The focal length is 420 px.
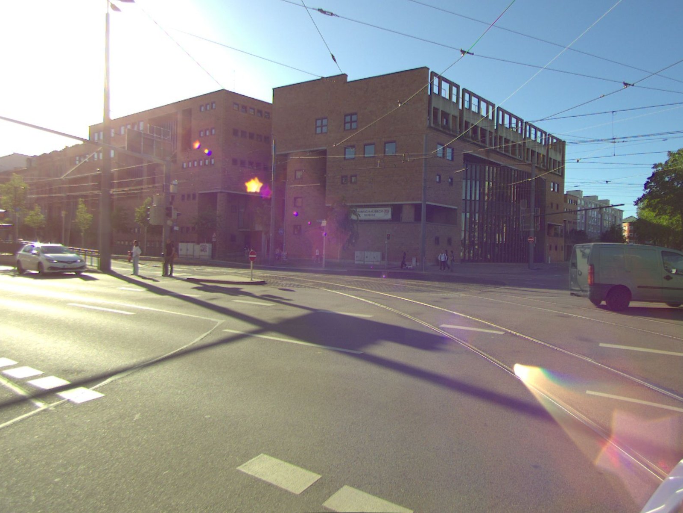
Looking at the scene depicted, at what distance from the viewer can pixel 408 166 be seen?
1760 inches

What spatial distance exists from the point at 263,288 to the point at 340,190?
1373 inches

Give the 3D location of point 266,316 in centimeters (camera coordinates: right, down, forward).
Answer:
(-162, 125, 919)

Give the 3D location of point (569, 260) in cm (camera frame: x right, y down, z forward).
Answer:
(691, 12, 1265)

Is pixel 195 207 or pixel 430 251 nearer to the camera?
pixel 430 251

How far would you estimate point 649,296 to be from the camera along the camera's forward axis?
36.7ft

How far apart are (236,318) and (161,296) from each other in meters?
4.87

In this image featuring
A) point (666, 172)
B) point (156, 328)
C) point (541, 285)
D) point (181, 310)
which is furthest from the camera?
point (666, 172)

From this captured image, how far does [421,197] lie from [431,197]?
1583mm

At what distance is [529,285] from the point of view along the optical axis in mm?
18875

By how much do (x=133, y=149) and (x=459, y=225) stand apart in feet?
122

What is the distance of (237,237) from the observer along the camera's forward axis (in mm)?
61295

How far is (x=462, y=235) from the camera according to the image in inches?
1938

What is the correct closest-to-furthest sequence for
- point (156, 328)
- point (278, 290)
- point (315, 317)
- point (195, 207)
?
point (156, 328) → point (315, 317) → point (278, 290) → point (195, 207)

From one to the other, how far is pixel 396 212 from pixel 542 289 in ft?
123

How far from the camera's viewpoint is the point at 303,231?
171ft

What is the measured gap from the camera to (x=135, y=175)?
68831 mm

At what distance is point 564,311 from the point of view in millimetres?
10504

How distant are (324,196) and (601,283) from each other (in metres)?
43.2

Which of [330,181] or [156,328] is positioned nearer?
[156,328]

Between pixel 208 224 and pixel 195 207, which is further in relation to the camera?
pixel 195 207

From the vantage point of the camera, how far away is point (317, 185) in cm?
5215

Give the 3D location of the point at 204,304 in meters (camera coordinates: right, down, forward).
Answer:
(-3.57, 1.20, 11.17)
